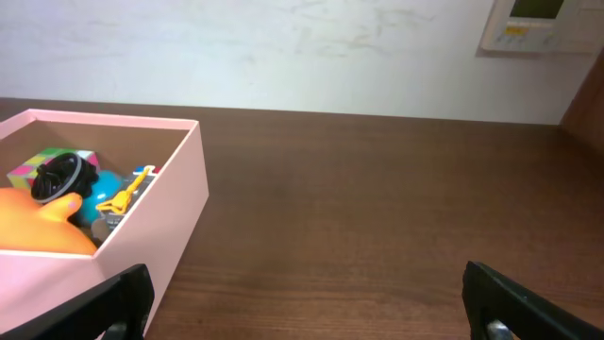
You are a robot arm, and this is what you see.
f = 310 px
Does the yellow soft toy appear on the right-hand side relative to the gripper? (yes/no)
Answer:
no
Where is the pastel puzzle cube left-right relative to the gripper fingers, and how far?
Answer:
277 mm to the left to line up with the pastel puzzle cube.
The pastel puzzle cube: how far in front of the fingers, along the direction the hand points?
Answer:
I'd say 197 mm.
